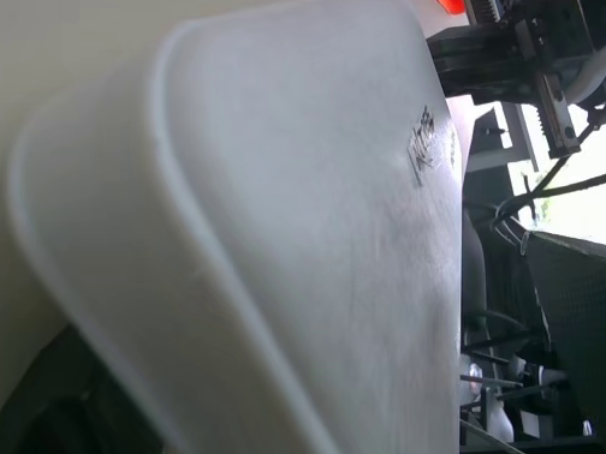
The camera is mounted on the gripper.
Say whether the spot at pixel (326, 263) is located less than 100 millimetres from the camera that shot this. Answer yes or no. Yes.
Depth check: is the spot at pixel (36, 238) in front of the spot at pixel (433, 318) from the camera's point of view? Answer yes or no. Yes.
Where along the depth axis is the spot at pixel (409, 261), counting from the camera? 92 millimetres.
So which is further, the spot at pixel (70, 352) or the spot at pixel (410, 130)? The spot at pixel (410, 130).
For this image, determine the depth of the spot at pixel (48, 371). 62 millimetres.
The spot at pixel (48, 371) from the spot at pixel (410, 130), distance? 93 millimetres.
How much is the distance from the spot at pixel (409, 261) to the spot at pixel (326, 263)? 31 millimetres.
